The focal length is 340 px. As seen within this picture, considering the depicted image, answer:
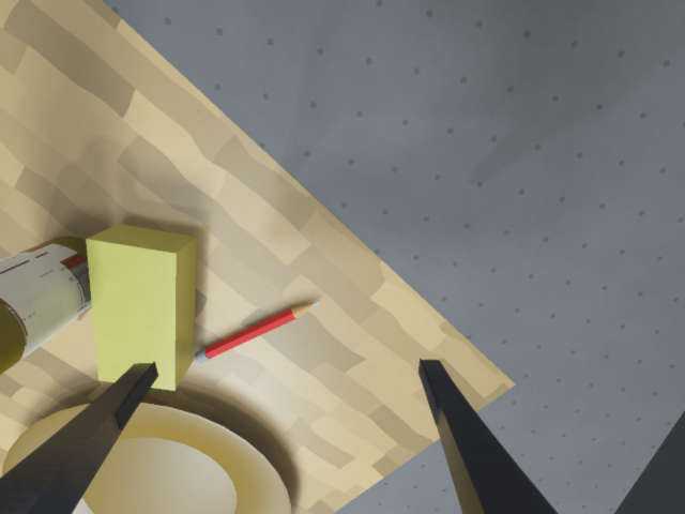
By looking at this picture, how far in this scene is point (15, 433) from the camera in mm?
280

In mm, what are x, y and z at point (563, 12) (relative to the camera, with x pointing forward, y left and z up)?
(179, -115, 127)

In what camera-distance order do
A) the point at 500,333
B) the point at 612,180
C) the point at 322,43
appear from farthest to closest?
1. the point at 500,333
2. the point at 612,180
3. the point at 322,43

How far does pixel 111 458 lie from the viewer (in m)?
0.286

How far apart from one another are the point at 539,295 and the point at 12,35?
0.345 meters

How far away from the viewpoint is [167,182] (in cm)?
20.8

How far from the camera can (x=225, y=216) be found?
0.216 m

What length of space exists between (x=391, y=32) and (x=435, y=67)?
3.0cm

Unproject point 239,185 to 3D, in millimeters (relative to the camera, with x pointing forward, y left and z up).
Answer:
(209, 63, 43)

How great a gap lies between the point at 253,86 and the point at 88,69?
89 mm

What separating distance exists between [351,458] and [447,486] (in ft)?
0.306

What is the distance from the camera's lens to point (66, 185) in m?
0.209

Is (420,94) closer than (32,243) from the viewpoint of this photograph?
Yes

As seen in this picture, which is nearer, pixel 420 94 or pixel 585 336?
pixel 420 94

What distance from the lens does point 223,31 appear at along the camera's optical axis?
0.181 m

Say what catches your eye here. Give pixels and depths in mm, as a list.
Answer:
- pencil (252,332): 237 mm
- plate (169,467): 290 mm
- block (142,301): 203 mm

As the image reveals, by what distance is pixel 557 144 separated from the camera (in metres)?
0.202

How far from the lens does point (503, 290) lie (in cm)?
23.7
